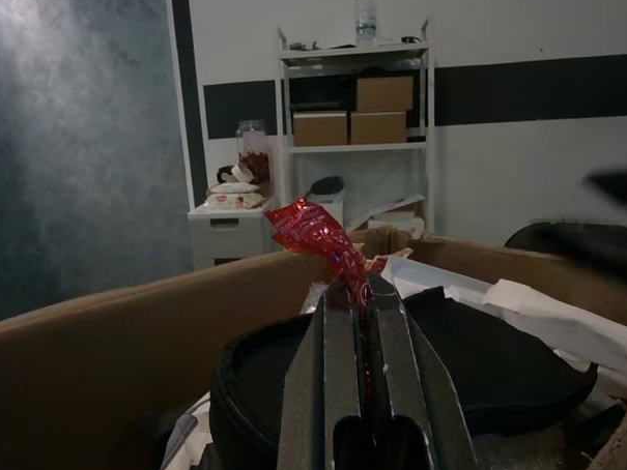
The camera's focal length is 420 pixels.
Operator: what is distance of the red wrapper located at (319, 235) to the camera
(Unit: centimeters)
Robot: 8.9 cm
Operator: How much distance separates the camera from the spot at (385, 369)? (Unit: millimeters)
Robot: 72 mm
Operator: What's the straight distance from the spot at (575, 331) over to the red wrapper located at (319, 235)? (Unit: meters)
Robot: 0.289 m
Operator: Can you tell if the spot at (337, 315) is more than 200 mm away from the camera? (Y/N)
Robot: N
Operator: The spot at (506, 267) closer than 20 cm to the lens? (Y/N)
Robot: N
